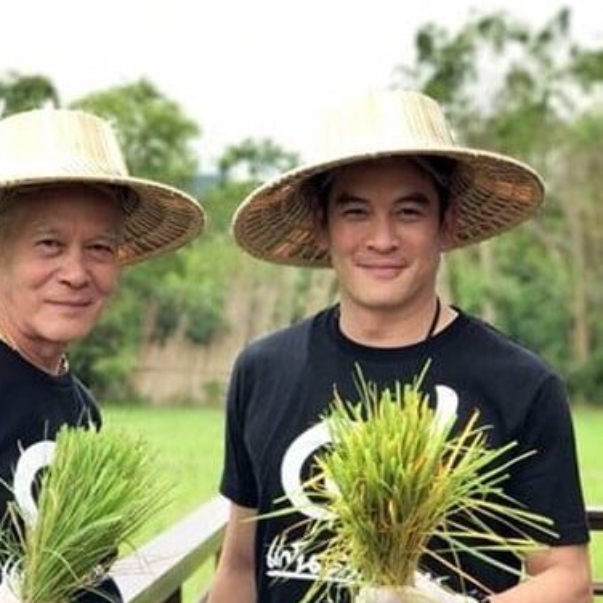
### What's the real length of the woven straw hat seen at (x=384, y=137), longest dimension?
0.44 m.

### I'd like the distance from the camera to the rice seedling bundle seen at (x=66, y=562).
2.46 m.

